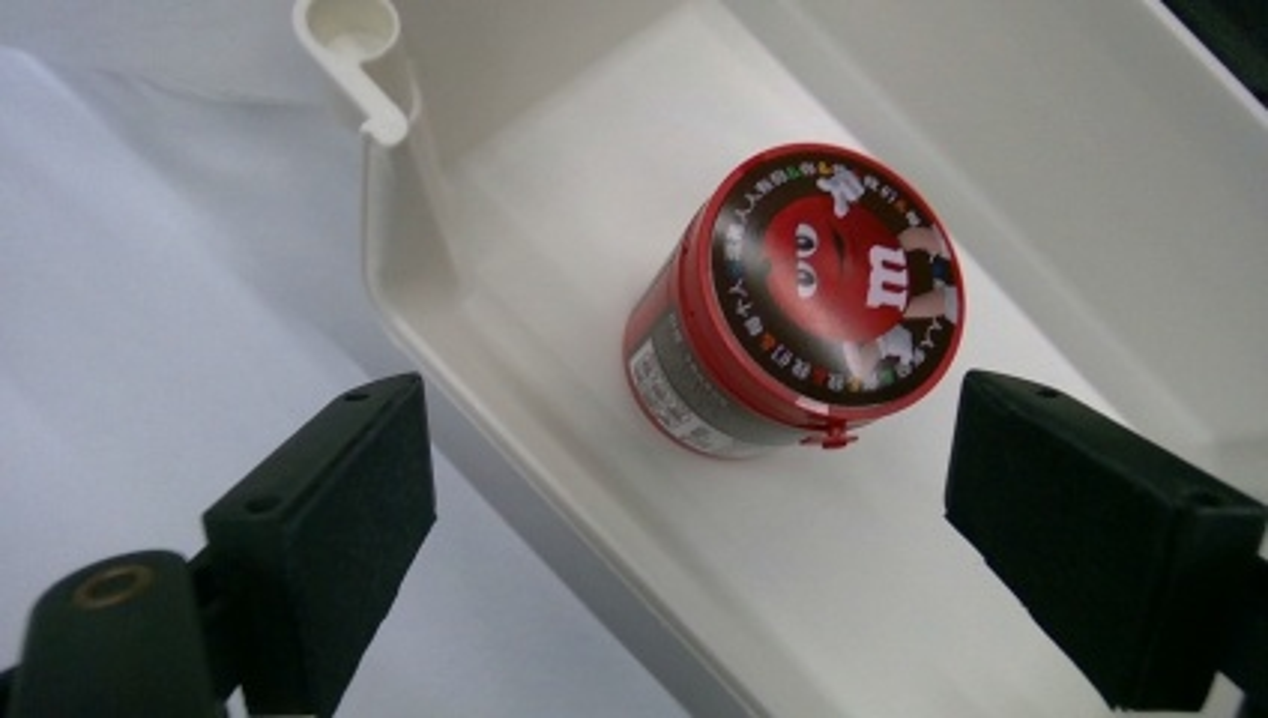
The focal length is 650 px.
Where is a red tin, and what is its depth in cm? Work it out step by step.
Pixel: (793, 327)
Edges: (694, 216), (891, 412)
Size in the image = √((891 − 694)² + (412 − 216)²) = 278 px
True size ≈ 5.9 cm
Depth = focal length × true size ÷ size in the image = 650 × 5.9 ÷ 278 = 13.8 cm
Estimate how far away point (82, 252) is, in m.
0.176
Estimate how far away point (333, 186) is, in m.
0.197
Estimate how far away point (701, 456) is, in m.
0.202
